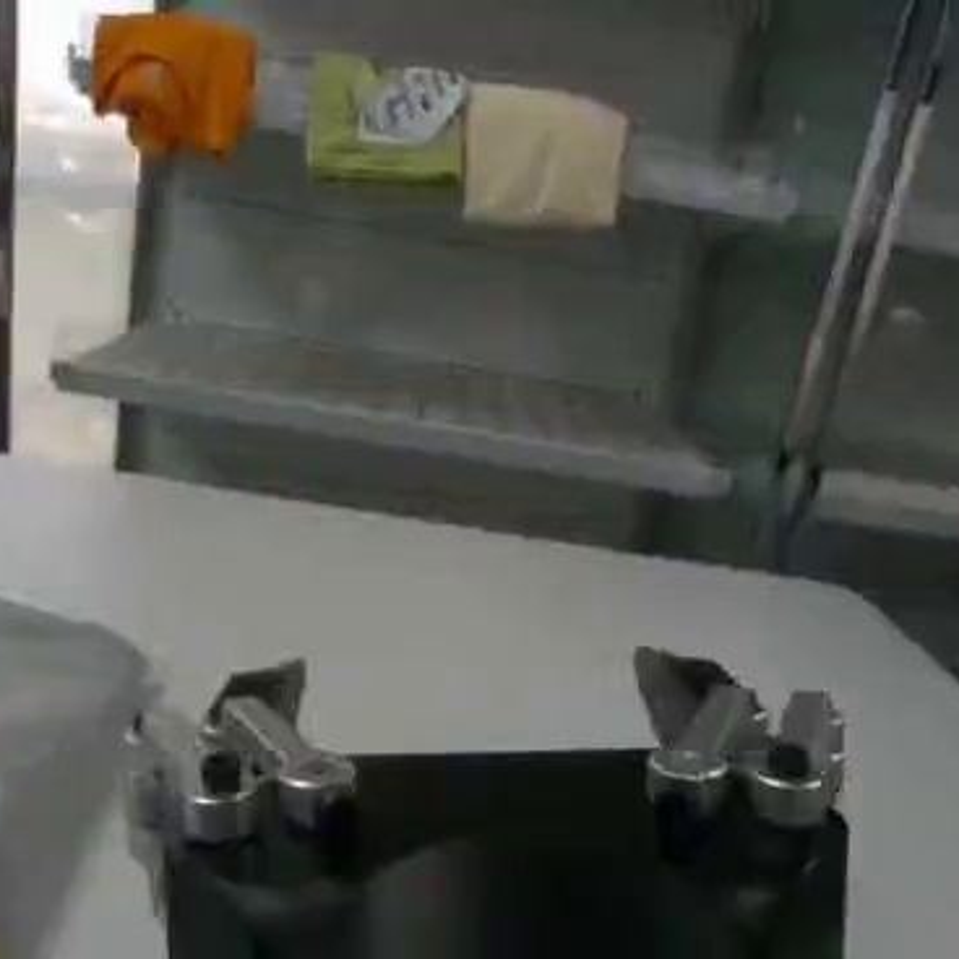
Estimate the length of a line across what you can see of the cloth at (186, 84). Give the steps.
Real size ≈ 19.1 cm
Opposite edges: (92, 84), (251, 84)
Size in pixels = 251 - 92 = 159 px
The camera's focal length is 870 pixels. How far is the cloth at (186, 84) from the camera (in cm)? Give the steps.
Distance = focal length · real size / size in pixels = 870 · 19.1 / 159 = 104.5 cm
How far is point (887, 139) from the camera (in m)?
0.930
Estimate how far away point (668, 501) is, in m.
1.503
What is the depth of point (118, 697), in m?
0.352
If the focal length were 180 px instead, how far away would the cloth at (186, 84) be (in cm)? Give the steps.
Distance = focal length · real size / size in pixels = 180 · 19.1 / 159 = 21.6 cm
